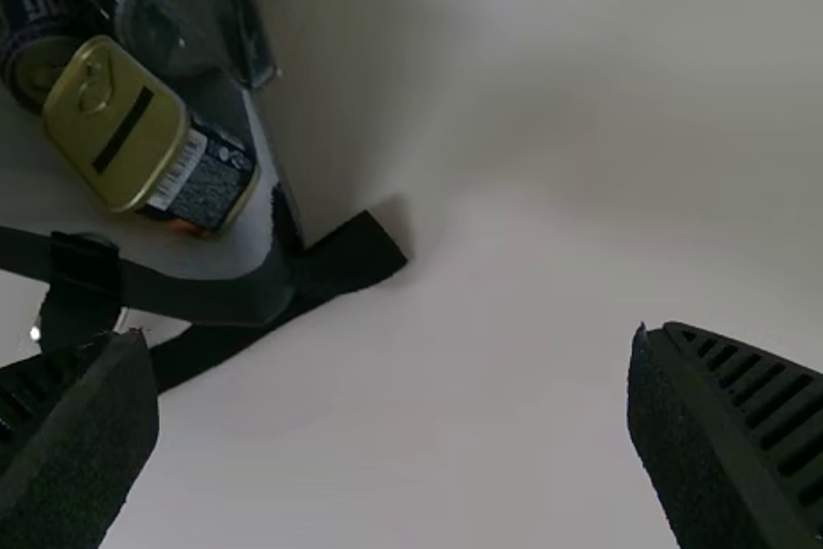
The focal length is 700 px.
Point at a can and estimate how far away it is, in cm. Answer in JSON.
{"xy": [151, 160], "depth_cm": 29.1}
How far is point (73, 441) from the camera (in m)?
0.087
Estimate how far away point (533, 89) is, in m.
0.261
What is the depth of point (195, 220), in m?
0.312
